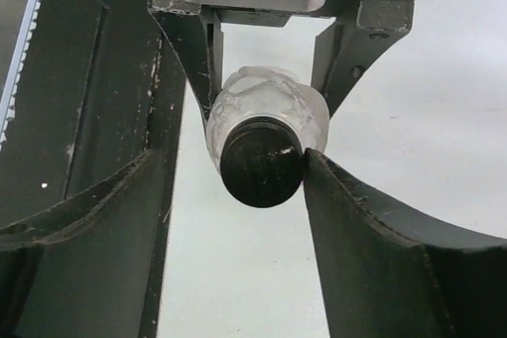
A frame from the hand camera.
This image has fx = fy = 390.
What side-to-side motion aligns the claw with the black cap at (262, 165)? In cm, please. A rough figure will do. Answer in JSON. Count right as positive.
=> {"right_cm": 1}
the depth at the black cap at (262, 165)? In cm, please. A rough figure will do. Answer in JSON.
=> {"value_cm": 14}
